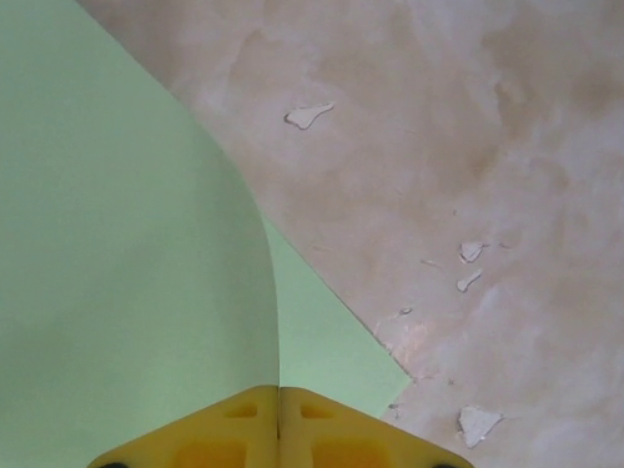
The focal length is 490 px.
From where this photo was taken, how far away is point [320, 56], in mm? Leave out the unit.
160

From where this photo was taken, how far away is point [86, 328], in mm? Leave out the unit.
129

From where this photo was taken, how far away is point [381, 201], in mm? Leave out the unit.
163

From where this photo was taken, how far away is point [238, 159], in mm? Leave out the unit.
149

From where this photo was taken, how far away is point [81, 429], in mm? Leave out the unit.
125

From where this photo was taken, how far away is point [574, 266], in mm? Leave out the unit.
185

